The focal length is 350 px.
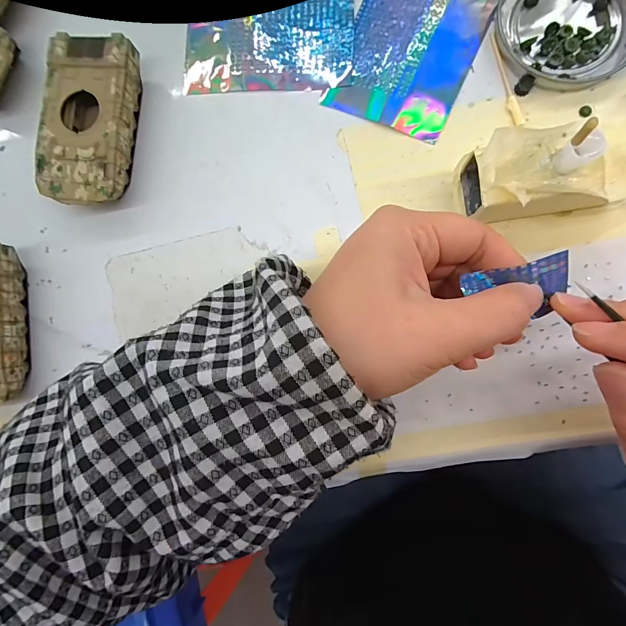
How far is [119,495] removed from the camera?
12.9cm

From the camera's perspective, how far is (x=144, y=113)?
8.92 inches

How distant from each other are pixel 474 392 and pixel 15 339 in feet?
0.883

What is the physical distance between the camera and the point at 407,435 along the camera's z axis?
0.198 metres

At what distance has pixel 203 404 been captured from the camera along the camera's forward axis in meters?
0.121

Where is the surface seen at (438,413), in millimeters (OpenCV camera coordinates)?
(70, 56, 197)

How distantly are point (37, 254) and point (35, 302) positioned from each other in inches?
1.23

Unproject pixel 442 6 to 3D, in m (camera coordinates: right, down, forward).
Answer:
(0.076, -0.180, 0.207)

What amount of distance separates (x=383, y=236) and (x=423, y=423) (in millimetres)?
113

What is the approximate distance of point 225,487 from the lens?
12.6 centimetres

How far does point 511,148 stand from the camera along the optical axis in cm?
16.8

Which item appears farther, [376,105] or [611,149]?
[376,105]

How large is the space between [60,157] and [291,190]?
13.4cm

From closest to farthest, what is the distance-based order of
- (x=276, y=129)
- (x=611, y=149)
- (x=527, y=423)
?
(x=611, y=149) < (x=527, y=423) < (x=276, y=129)

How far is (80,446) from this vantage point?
12.8 centimetres

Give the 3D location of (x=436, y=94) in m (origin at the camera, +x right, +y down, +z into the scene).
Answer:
(0.072, -0.127, 0.207)

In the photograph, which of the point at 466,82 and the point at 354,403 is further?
the point at 466,82

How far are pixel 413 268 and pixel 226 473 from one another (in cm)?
10.3

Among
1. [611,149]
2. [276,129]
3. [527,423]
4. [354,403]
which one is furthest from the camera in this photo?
[276,129]

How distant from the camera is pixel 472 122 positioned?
205 mm

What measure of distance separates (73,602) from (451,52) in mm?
334

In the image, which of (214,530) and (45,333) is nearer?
(214,530)

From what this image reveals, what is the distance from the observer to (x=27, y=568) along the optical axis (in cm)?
14.1
